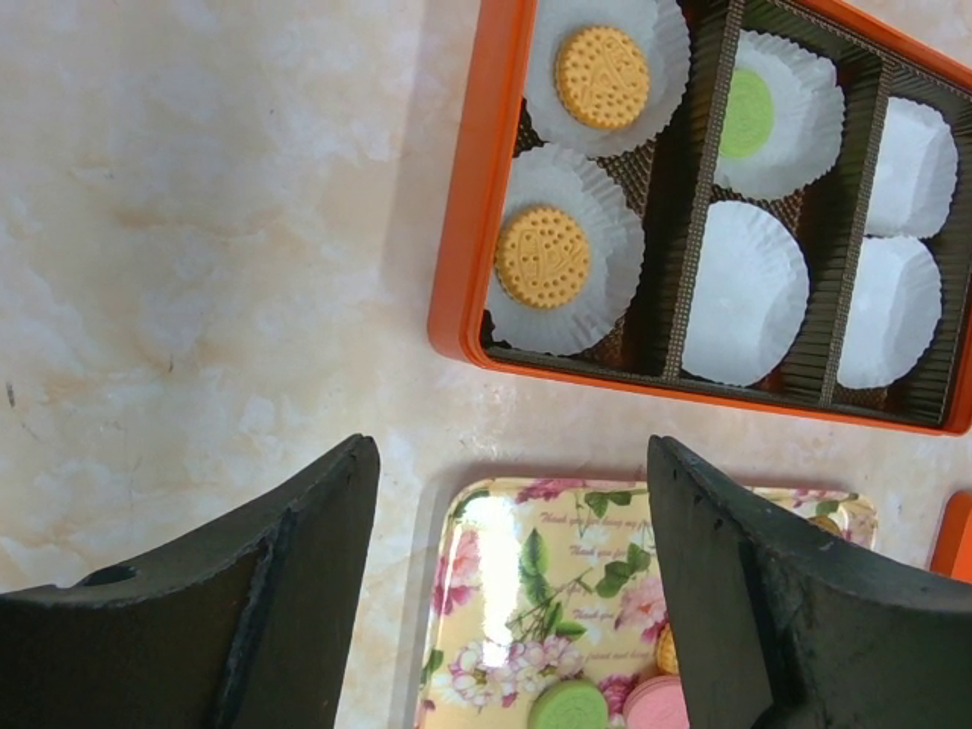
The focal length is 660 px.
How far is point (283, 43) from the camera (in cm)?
27.3
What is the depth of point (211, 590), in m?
0.07
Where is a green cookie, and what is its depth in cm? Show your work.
Location: (747, 117)
Edge pixels: (742, 156), (757, 74)
Apparent size = √((757 − 742)² + (156 − 74)²) = 83 px
Real size ≈ 4.5 cm
Distance from the camera = focal length × real size / apparent size = 660 × 4.5 / 83 = 35.8 cm
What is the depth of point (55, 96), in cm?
24.4
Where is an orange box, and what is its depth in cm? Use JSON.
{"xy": [931, 406], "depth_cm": 39.9}
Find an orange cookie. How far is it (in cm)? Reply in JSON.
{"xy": [600, 75], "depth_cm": 31.3}
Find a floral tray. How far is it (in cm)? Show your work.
Location: (545, 615)
Edge pixels: (542, 480), (542, 690)
Apparent size = 690 − 480 = 210 px
Real size ≈ 11.5 cm
Distance from the camera = focal length × real size / apparent size = 660 × 11.5 / 210 = 36.1 cm
